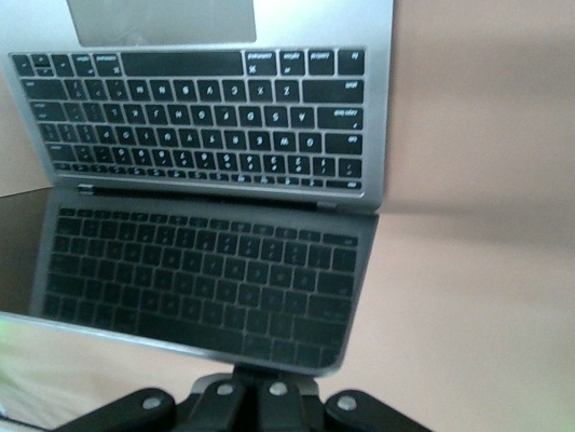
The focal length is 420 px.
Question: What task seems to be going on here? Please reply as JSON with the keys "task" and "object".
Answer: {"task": "seems to be opening or closing the lid", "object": "laptop"}

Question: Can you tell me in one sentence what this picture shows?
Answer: An open silver laptop with black keys appears upside down on a pale surface, its keyboard reflected in the dark screen, with a black gripper at the bottom edge.

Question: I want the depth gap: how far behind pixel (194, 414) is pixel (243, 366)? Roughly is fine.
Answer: Roughly 1 inch

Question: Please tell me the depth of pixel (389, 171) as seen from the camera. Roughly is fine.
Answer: Roughly 12 inches

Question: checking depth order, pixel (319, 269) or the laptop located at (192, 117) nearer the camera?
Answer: Pixel (319, 269)

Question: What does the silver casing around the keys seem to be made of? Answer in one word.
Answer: Metal

